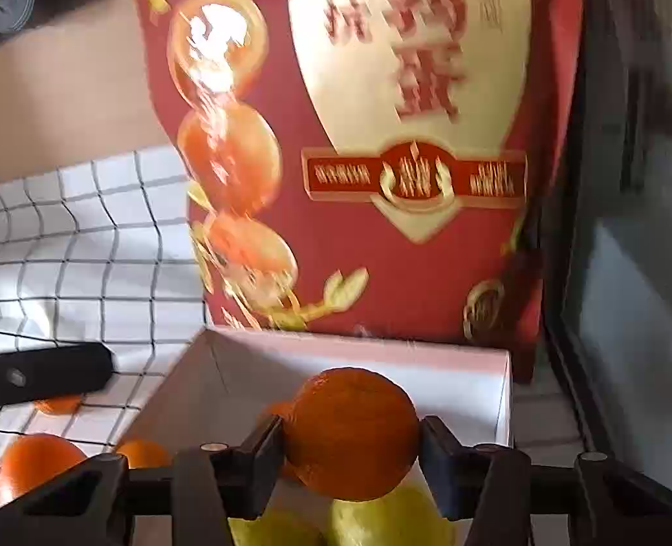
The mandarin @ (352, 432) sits 115 mm from the camera.
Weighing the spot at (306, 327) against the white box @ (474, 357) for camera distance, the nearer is the white box @ (474, 357).
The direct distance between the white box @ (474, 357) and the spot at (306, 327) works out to 108 mm.
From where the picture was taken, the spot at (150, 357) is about 399 mm away.
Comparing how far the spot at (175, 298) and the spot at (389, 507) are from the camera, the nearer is the spot at (389, 507).
